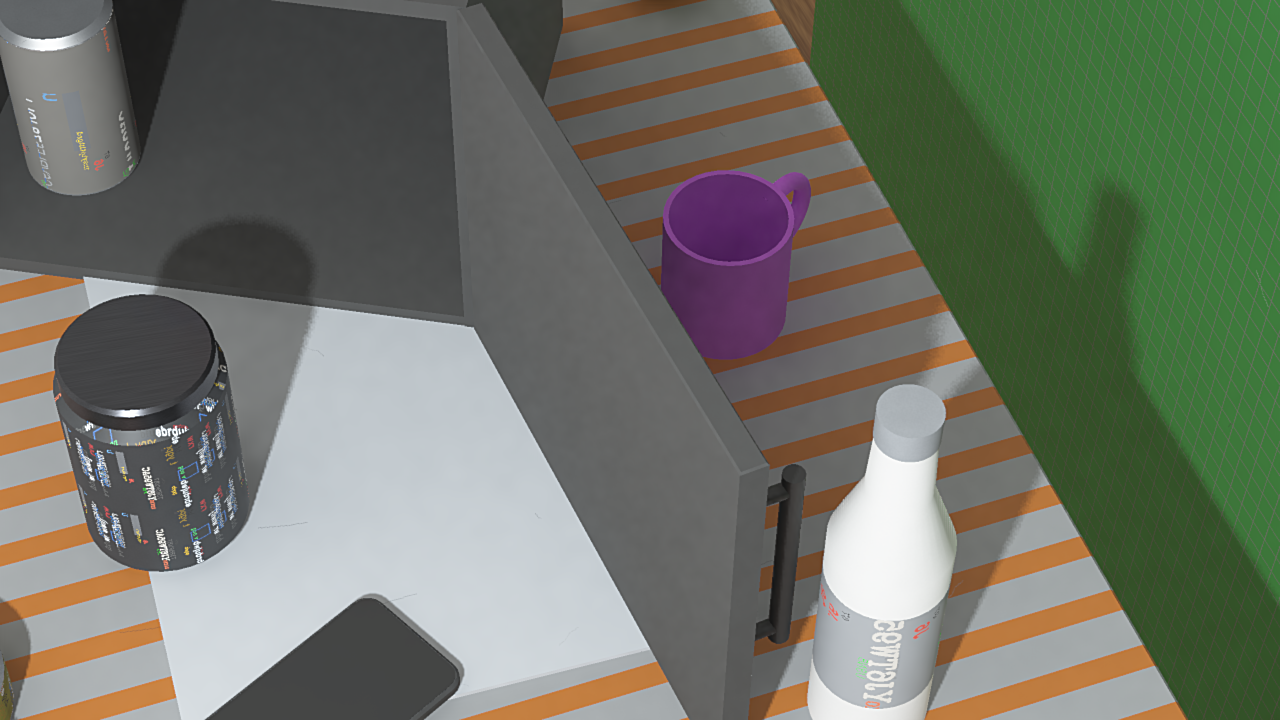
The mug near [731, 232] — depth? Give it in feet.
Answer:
I'd say 4.7 ft.
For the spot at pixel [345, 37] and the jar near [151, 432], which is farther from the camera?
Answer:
The spot at pixel [345, 37], by depth.
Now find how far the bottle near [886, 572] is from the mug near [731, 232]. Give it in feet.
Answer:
The distance is about 1.1 ft.
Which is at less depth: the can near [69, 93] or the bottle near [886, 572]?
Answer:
Should be the bottle.
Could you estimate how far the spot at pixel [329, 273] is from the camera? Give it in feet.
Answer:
Approximately 4.7 ft.
